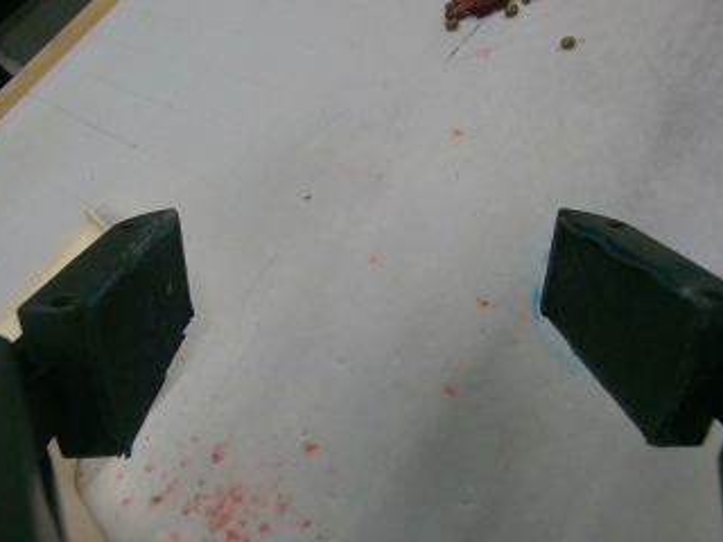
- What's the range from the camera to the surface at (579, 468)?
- Approx. 12.4 centimetres
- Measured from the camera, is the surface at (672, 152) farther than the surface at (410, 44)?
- No
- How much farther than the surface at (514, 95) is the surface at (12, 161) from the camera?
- Approx. 10.7 centimetres
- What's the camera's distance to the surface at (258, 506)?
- Approx. 14.5 centimetres
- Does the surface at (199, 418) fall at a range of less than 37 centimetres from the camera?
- Yes
